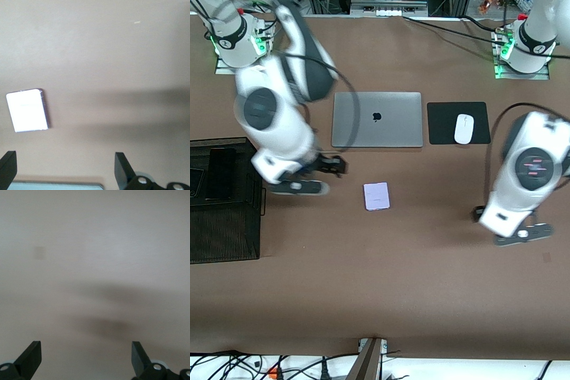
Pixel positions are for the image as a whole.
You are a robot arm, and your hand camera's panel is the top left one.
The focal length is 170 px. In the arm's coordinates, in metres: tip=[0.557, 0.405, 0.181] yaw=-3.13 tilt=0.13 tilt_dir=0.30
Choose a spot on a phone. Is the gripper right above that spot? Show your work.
Phone: pixel (27, 109)
Where the gripper would land: (82, 111)
Error right in the picture ≈ -0.118 m
Error up in the picture ≈ 0.002 m
Picture right, in the arm's axes = (cos(yaw), sin(yaw)) = (cos(-3.13), sin(-3.13)) = (-1.000, -0.012)
Picture up, in the arm's axes = (-sin(yaw), cos(yaw)) = (0.012, -1.000)
Move = error right × picture right + error up × picture up = -0.118 × (-1.000, -0.012) + 0.002 × (0.012, -1.000) = (0.118, -0.001) m
Target = tip + move = (0.557, 0.405) + (0.118, -0.001) = (0.675, 0.404) m
Distance to move = √(0.118² + (-0.001)²) = 0.118 m
Lined up (within 0.02 m)? 0.118 ≥ 0.02, so no
